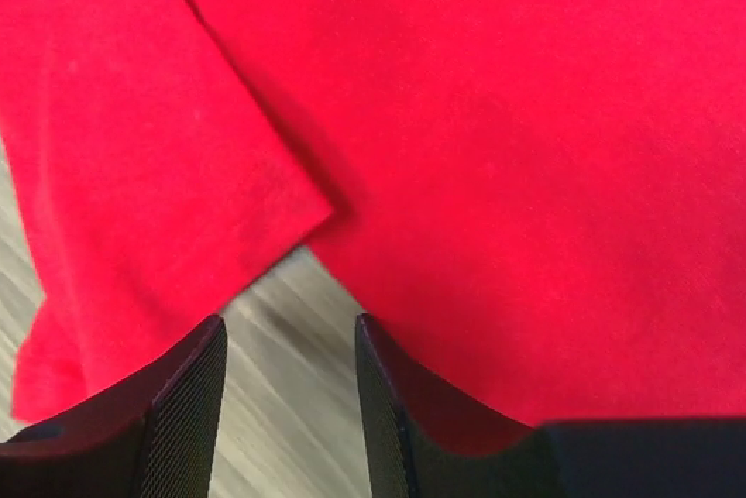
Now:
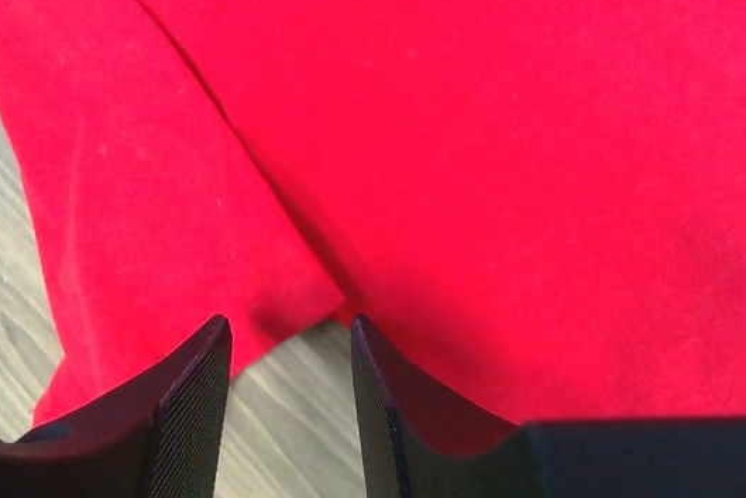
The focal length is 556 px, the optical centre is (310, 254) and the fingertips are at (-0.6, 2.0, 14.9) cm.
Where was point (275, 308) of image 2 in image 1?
[259, 229]
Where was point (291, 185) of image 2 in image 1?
[273, 91]
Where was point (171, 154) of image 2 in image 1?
[144, 64]
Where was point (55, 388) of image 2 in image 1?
[37, 332]
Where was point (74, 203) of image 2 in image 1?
[46, 128]
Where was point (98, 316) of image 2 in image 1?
[74, 249]
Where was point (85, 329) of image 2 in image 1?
[62, 263]
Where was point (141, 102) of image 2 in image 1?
[111, 9]
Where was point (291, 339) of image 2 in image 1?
[278, 264]
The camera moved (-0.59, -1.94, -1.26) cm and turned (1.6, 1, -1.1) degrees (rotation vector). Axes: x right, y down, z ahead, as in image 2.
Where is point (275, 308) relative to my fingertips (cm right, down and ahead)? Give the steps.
Same point in image 1: (259, 229)
Lens distortion: small
Without the rotation = (259, 229) rotated by (-1.6, -1, 1.1) degrees = (250, 243)
Parallax in y = 243 − 308 = -65 px
Pixels from centre = 243 − 254 = -11 px
Depth = (focal length × move down − pixels from centre × move ahead) ÷ parallax = (556 × (-1.94) − (-11) × (-1.26)) ÷ (-65) = (-1078.64 − 13.86) ÷ (-65) = -1092.5 ÷ (-65) = 16.8 cm
Right of the camera = (x − centre x) × depth ÷ focal length = (275 − 310) × 16.8 ÷ 556 = -1.1 cm
Down from the camera = (y − centre y) × depth ÷ focal length = (308 − 254) × 16.8 ÷ 556 = 1.6 cm
Offset = (right, down, depth) − fingertips = (-1.1, 1.6, 16.8) − (-0.6, 2.0, 14.9) = (-0.5, -0.4, 1.9) cm
Between the fingers? maybe
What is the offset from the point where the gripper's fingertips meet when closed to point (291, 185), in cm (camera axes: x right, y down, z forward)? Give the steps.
Same point in image 1: (273, 91)
Lens distortion: small
Without the rotation = (273, 91) rotated by (-1.6, -1, 1.1) degrees = (267, 107)
Parallax in y = 107 − 185 = -78 px
Pixels from centre = 107 − 254 = -147 px
Depth = (focal length × move down − pixels from centre × move ahead) ÷ parallax = (556 × (-1.94) − (-147) × (-1.26)) ÷ (-78) = (-1078.64 − 185.22) ÷ (-78) = -1263.86 ÷ (-78) = 16.2 cm
Right of the camera = (x − centre x) × depth ÷ focal length = (291 − 310) × 16.2 ÷ 556 = -0.6 cm
Down from the camera = (y − centre y) × depth ÷ focal length = (185 − 254) × 16.2 ÷ 556 = -2.0 cm
Offset = (right, down, depth) − fingertips = (-0.6, -2.0, 16.2) − (-0.6, 2.0, 14.9) = (0.0, -4.0, 1.3) cm
Between the fingers? no
